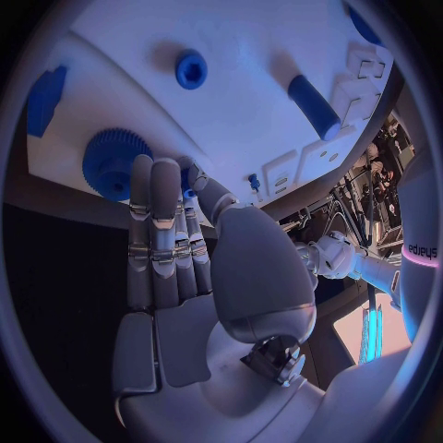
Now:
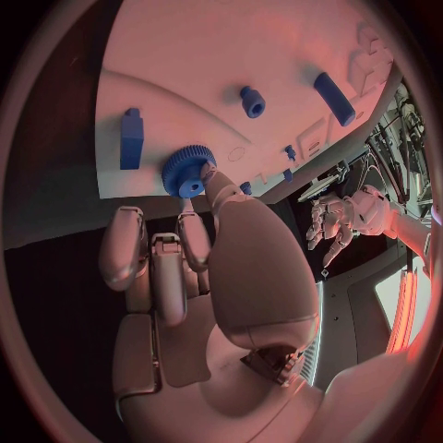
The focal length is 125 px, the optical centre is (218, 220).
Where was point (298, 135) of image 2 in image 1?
[265, 163]
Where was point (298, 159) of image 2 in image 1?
[263, 193]
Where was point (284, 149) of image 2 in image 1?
[247, 178]
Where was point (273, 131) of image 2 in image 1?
[232, 143]
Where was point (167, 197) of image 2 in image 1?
[100, 198]
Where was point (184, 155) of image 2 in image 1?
[106, 139]
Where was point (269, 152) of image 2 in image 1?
[226, 175]
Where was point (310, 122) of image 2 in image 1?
[280, 149]
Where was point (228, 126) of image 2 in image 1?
[169, 117]
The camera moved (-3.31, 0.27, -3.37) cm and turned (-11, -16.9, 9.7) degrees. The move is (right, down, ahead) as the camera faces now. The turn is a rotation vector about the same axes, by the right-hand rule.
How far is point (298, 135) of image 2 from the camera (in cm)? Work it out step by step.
Same point in image 1: (265, 163)
Lens distortion: too large to triangulate
Depth ≈ 15.1 cm
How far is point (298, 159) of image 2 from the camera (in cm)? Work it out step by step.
Same point in image 1: (263, 193)
Lens distortion: too large to triangulate
Depth ≈ 23.0 cm
